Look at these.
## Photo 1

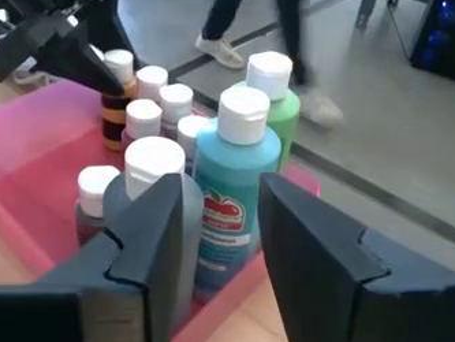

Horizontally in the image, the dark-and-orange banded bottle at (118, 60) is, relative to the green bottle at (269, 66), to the left.
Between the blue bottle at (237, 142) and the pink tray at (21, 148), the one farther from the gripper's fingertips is the pink tray.
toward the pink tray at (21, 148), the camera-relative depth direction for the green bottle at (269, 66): farther
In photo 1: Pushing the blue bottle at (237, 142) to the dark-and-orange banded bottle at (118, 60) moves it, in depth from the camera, farther
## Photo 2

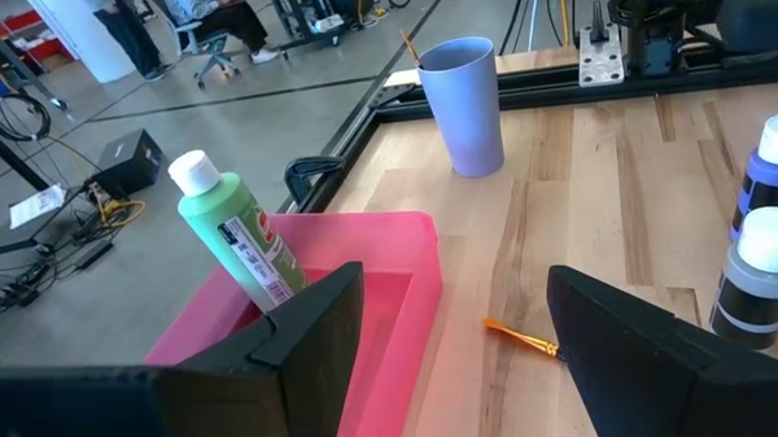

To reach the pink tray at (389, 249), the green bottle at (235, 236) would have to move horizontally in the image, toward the right.
